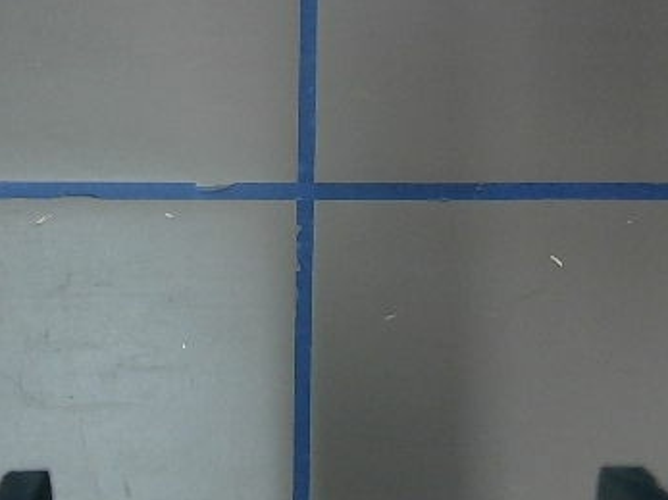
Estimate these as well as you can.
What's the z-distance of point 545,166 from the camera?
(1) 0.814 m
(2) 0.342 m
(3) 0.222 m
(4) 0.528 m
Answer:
4
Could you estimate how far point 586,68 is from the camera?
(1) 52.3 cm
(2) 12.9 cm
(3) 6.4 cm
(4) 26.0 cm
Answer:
1
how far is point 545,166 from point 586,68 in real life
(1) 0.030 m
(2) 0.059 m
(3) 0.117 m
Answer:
2
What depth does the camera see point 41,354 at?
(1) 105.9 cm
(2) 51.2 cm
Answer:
2
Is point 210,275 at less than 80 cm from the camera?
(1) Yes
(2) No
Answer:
1
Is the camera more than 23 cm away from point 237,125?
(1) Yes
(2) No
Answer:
1
